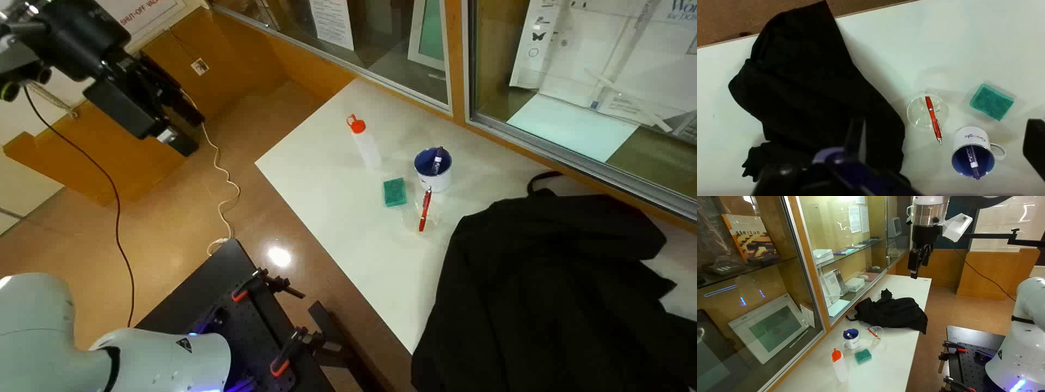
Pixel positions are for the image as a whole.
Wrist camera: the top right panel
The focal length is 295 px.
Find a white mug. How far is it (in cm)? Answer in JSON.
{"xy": [969, 137], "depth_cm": 69.4}
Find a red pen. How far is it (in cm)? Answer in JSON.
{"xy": [933, 117], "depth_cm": 68.2}
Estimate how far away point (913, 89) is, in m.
0.72
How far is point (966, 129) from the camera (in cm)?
72.8
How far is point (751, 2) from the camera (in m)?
1.55
